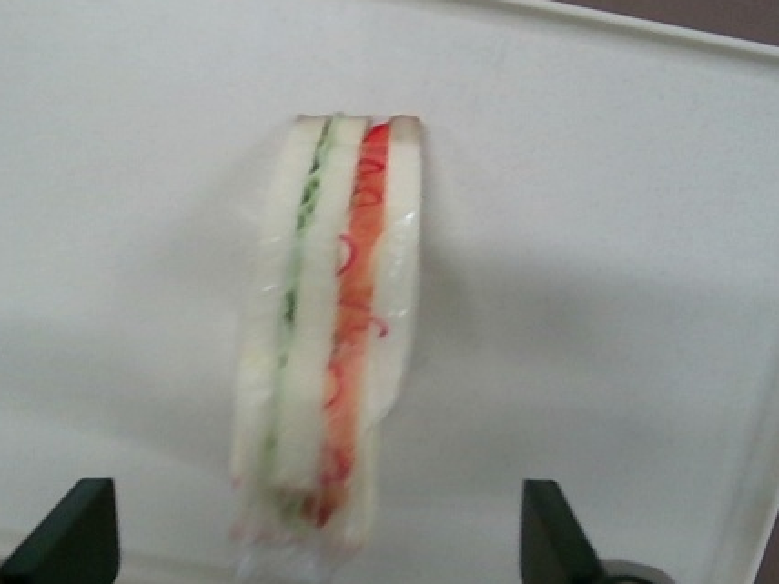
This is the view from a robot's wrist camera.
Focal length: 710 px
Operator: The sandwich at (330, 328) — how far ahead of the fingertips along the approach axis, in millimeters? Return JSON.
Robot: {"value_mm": 54}
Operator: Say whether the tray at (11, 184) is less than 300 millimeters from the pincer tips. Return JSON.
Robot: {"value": true}
